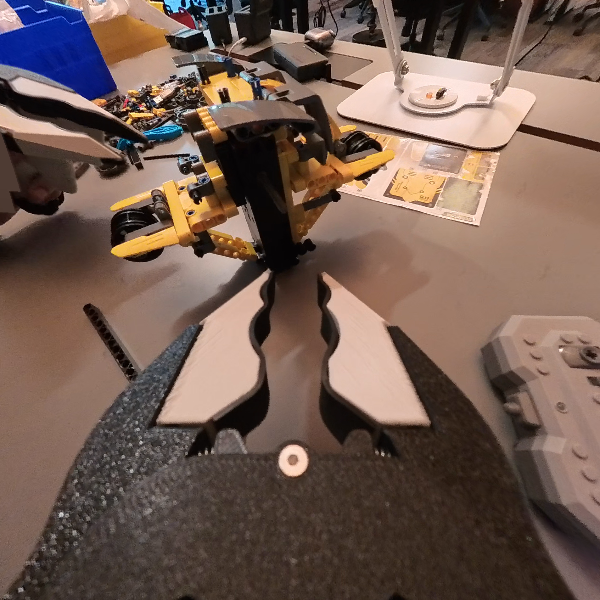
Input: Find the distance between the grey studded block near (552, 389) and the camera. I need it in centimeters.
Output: 12.6 cm.
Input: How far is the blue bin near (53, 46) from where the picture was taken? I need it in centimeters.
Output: 40.8 cm.
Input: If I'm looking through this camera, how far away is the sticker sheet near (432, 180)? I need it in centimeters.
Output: 27.1 cm.
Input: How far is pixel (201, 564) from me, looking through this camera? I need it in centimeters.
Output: 4.0 cm.
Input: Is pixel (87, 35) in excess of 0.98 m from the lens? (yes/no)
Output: No.
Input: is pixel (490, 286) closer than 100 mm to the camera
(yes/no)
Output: No.
